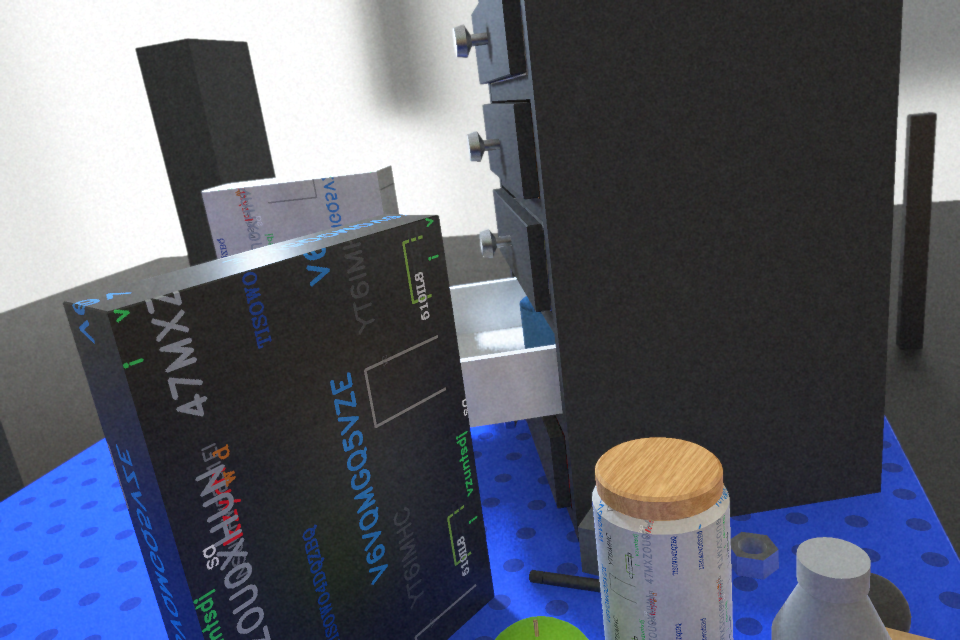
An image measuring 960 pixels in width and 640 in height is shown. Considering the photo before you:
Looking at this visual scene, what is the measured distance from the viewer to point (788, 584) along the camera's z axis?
20.43 inches

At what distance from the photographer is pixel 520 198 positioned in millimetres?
649

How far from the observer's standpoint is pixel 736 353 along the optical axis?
562 mm

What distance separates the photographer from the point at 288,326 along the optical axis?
1.254ft

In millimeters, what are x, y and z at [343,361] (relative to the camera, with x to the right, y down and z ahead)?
(-79, 24, 413)

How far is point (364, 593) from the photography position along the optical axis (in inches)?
17.48

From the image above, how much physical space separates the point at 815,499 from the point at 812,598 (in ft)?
1.041

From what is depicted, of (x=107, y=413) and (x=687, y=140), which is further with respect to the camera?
(x=687, y=140)

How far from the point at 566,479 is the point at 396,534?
0.646 feet

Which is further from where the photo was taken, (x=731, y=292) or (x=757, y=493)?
(x=757, y=493)

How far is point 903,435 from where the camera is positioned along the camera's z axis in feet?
6.106

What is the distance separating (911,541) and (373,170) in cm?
55.4

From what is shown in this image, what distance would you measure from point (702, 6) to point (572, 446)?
336 mm

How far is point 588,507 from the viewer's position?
59.0 cm

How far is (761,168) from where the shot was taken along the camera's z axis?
52.1 centimetres

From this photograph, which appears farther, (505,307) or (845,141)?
(505,307)

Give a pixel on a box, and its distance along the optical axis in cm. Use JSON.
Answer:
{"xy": [296, 437], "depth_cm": 39.3}

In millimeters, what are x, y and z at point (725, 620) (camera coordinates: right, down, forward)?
(142, 174, 413)
